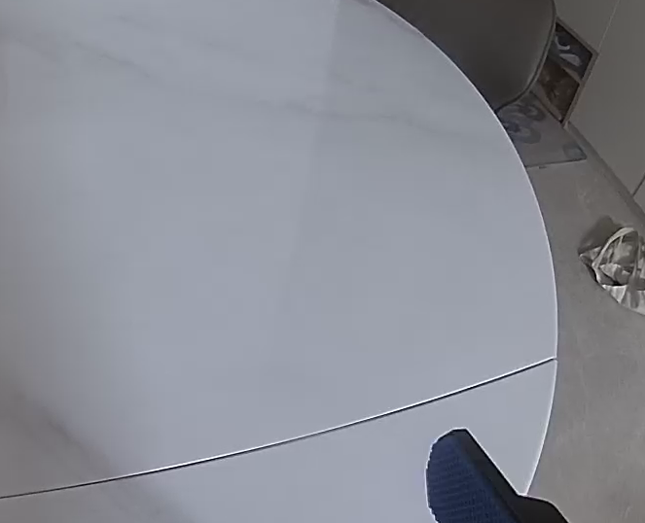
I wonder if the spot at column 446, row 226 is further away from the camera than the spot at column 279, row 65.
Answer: No.
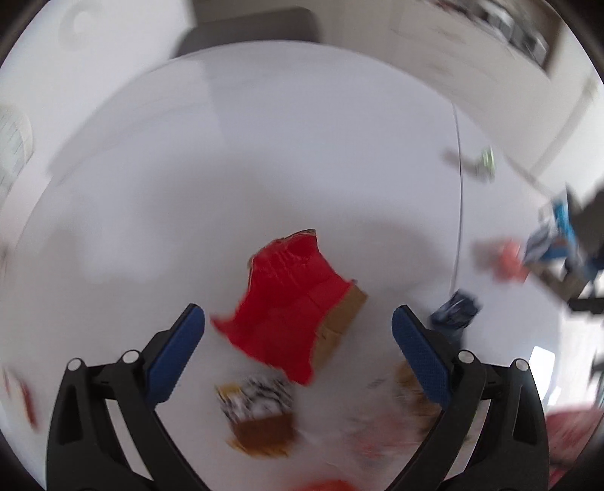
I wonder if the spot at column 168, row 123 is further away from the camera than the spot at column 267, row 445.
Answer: Yes.
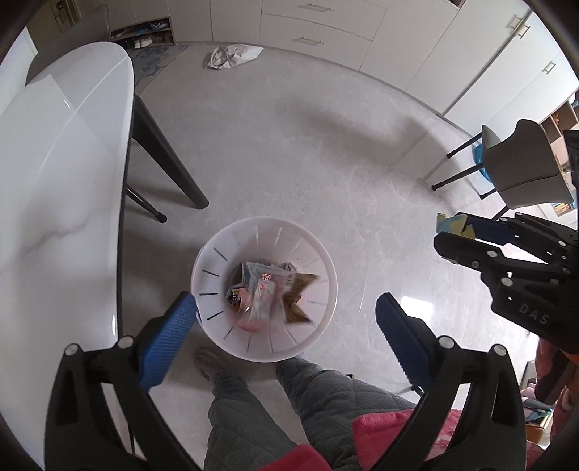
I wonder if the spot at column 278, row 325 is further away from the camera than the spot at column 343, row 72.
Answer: No.
